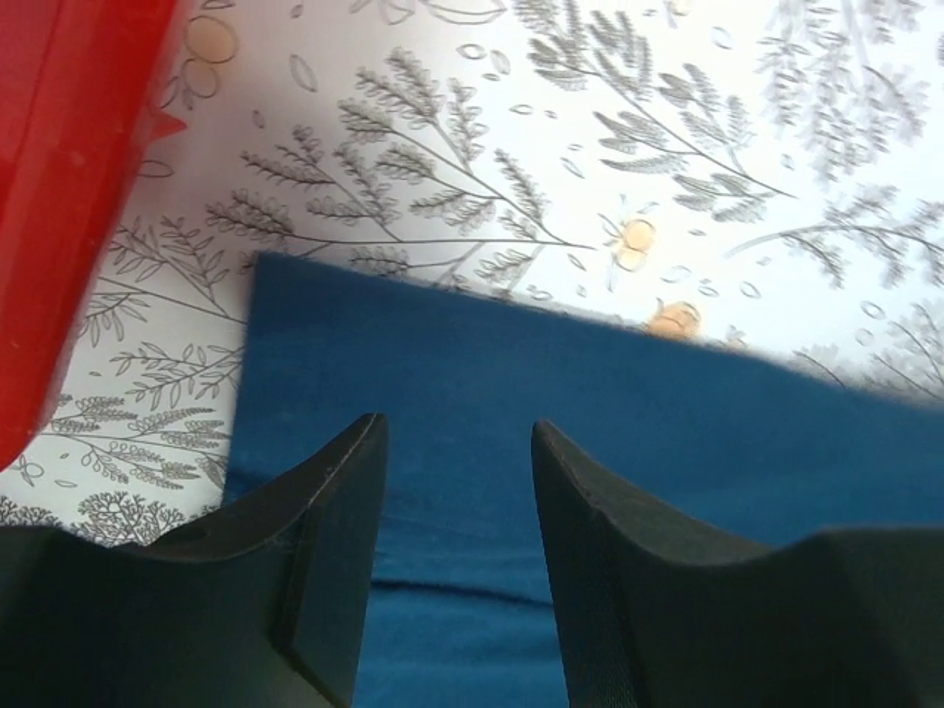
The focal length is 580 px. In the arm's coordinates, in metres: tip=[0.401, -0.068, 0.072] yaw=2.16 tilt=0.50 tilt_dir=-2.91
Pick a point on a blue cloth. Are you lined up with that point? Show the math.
Blue cloth: pixel (772, 453)
Going straight down, the gripper lands at: (429, 353)
Offset right in the image ~ 0.139 m
Offset up in the image ~ -0.052 m
Image right, in the arm's axes = (cos(yaw), sin(yaw)) = (cos(2.16), sin(2.16)) = (-0.556, 0.831)
Image up, in the arm's axes = (-sin(yaw), cos(yaw)) = (-0.831, -0.556)
Move = offset right * image right + offset up * image up = 0.139 * (-0.556, 0.831) + (-0.052) * (-0.831, -0.556) = (-0.034, 0.144) m
Target = tip + move = (0.401, -0.068) + (-0.034, 0.144) = (0.367, 0.076) m
Distance to move = sqrt((-0.034)**2 + 0.144**2) = 0.148 m
Lined up (within 0.02 m)? 0.148 >= 0.02, so no
